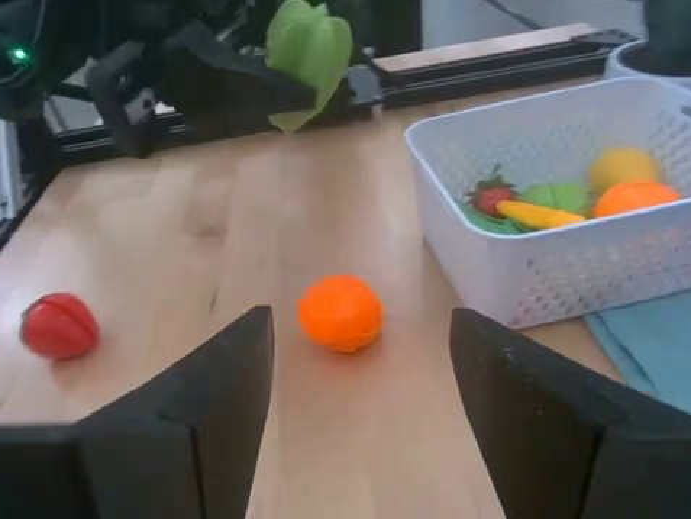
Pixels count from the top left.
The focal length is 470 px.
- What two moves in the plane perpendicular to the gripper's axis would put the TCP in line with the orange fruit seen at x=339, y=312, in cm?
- left 0.1 centimeters, then down 7.8 centimeters
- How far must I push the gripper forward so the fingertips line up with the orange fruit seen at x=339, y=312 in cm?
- 16.1 centimeters
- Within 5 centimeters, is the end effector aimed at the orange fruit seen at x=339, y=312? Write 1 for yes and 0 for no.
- 0
